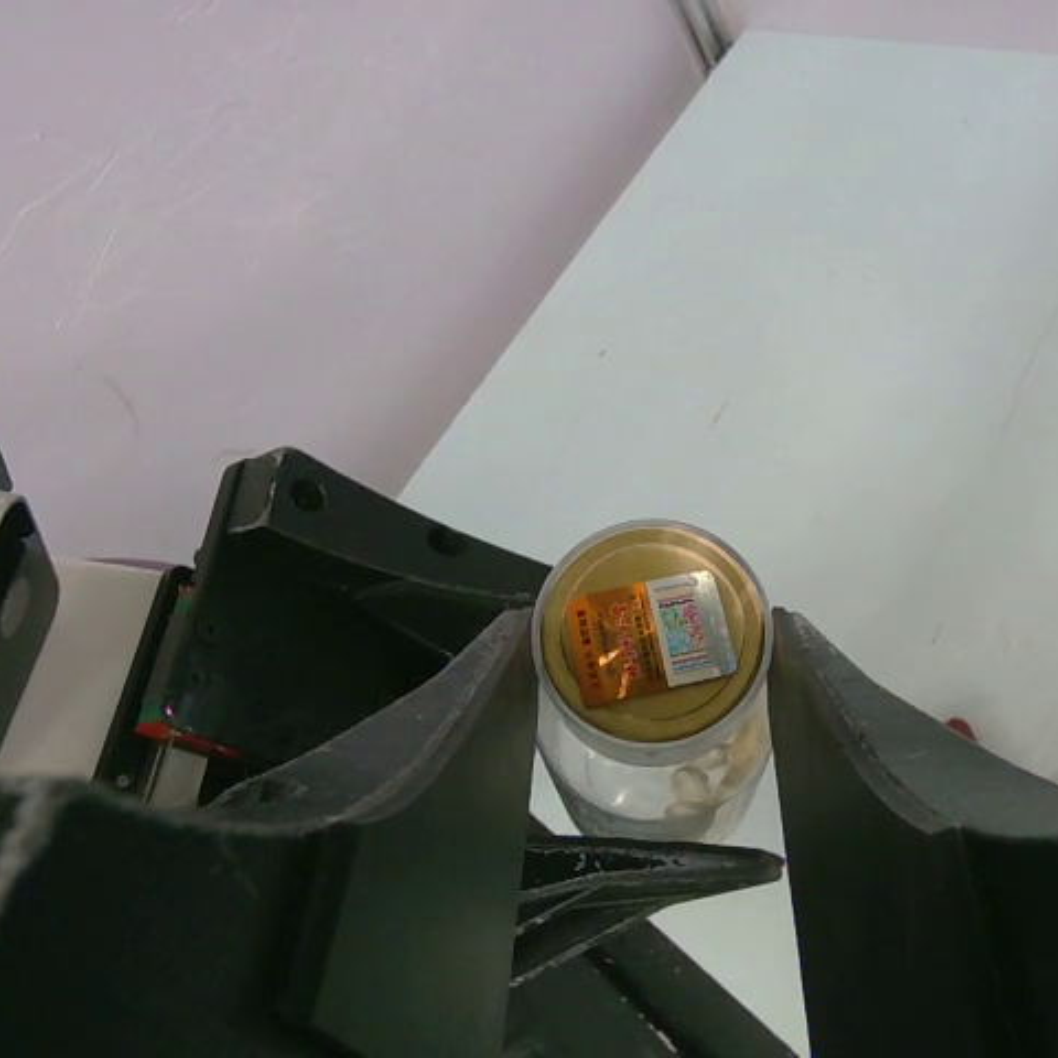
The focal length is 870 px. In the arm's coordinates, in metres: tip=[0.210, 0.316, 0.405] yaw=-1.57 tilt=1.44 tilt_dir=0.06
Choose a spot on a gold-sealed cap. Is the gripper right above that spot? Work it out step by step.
Gold-sealed cap: at (638, 552)
Where the gripper would land: (652, 632)
Offset right in the picture ~ 0.002 m
Offset up in the picture ~ 0.010 m
Picture right, in the arm's axes = (cos(yaw), sin(yaw)) = (cos(-1.57), sin(-1.57)) = (0.001, -1.000)
Picture up, in the arm's axes = (-sin(yaw), cos(yaw)) = (1.000, 0.001)
Move = offset right * picture right + offset up * picture up = 0.002 * (0.001, -1.000) + 0.010 * (1.000, 0.001) = (0.010, -0.002) m
New position = tip + move = (0.210, 0.316) + (0.010, -0.002) = (0.220, 0.314) m
Length of the move = sqrt(0.010**2 + (-0.002)**2) = 0.010 m
Lined up (within 0.02 m)? 0.010 < 0.02, so yes
